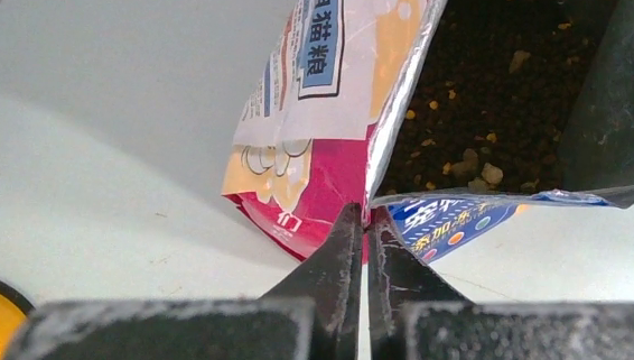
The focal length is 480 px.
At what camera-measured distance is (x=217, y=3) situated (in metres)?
0.49

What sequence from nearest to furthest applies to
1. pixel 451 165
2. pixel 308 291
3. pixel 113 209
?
1. pixel 308 291
2. pixel 451 165
3. pixel 113 209

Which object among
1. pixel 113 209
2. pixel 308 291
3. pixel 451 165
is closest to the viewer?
pixel 308 291

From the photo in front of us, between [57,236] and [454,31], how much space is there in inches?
15.67

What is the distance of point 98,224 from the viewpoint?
0.45 metres

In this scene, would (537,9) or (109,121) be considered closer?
(537,9)

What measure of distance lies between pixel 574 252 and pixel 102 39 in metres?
0.49

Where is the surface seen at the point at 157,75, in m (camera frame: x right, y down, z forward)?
(-0.150, -0.100, 0.473)

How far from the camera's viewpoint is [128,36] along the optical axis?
0.48 metres

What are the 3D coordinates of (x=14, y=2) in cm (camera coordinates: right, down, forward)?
(-29.3, -17.4, 49.6)

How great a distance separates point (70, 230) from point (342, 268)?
0.41m

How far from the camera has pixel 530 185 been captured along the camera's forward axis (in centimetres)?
39.9

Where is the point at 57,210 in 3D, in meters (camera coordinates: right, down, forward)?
(-0.225, 0.026, 0.451)

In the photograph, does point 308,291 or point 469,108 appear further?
point 469,108

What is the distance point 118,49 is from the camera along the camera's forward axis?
0.48 m

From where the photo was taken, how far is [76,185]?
1.491 feet

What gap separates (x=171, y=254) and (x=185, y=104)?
137 mm

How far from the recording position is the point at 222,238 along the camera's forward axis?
1.443 feet

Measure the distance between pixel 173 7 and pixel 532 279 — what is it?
432mm

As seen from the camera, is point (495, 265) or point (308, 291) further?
point (495, 265)

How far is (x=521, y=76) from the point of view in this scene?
0.42 metres

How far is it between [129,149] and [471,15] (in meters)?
0.34

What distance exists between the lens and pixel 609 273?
1.372 feet
